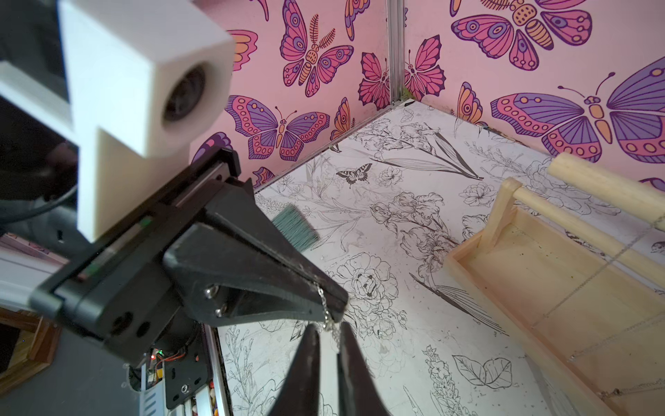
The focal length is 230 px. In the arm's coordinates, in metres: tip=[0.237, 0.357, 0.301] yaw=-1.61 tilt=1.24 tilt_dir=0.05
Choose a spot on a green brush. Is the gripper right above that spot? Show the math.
Green brush: at (289, 221)
Going straight down, the gripper lands at: (383, 411)
Gap right in the picture ≈ -0.155 m
Gap up in the picture ≈ 0.304 m
Picture right, in the arm's axes = (cos(yaw), sin(yaw)) = (cos(-1.61), sin(-1.61)) = (-0.039, -0.999)
Picture up, in the arm's axes = (-sin(yaw), cos(yaw)) = (0.999, -0.039)
Move = gap right · picture right + gap up · picture up = -0.155 · (-0.039, -0.999) + 0.304 · (0.999, -0.039) = (0.310, 0.143) m
Goal = tip + move = (0.237, 0.357) + (0.310, 0.143) = (0.547, 0.500) m
Distance to move = √(0.310² + 0.143²) = 0.341 m
Lined up (within 0.02 m)? 0.341 ≥ 0.02, so no
